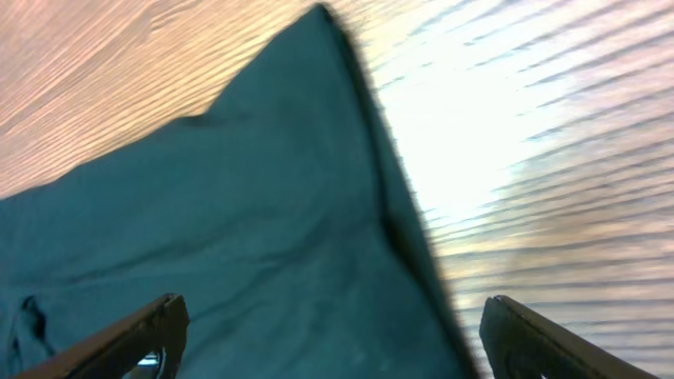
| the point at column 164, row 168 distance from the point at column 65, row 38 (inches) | 7.0 |
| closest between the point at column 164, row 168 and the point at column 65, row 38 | point at column 164, row 168 |
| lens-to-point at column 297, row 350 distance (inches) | 8.5 |
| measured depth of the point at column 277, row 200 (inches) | 8.6 |
